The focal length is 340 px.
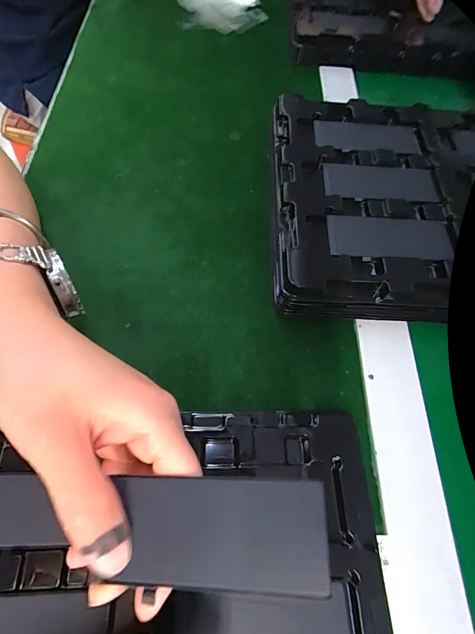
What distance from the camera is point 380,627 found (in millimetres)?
179

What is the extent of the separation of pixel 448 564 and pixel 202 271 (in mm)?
249

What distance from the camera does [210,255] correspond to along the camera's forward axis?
0.285m

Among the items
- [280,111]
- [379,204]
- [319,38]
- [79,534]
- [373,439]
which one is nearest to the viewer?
[79,534]

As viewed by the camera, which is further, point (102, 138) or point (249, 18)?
point (249, 18)

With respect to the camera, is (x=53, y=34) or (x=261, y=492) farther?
(x=53, y=34)

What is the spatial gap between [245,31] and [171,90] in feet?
0.568

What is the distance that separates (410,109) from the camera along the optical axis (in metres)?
0.323

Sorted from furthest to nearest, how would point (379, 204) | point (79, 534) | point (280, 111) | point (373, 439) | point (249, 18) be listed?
point (249, 18)
point (280, 111)
point (379, 204)
point (373, 439)
point (79, 534)

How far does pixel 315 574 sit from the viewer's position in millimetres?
125

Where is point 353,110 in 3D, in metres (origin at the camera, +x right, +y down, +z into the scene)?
(0.110, -0.196, 0.322)

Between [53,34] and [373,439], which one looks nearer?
[373,439]

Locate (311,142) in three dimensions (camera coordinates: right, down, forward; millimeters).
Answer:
(64, -152, 294)

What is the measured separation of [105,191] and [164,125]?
0.101 metres

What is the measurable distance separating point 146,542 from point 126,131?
352 millimetres

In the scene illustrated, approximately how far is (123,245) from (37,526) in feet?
0.663

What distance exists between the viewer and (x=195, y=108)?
1.168 ft

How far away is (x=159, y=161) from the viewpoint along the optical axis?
32.8 cm

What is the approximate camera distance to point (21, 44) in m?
0.573

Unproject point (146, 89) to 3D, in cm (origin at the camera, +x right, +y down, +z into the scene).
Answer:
(-9.7, -24.3, 36.3)

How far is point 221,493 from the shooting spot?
141mm

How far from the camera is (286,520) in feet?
0.438

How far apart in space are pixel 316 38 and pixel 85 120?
0.278 m
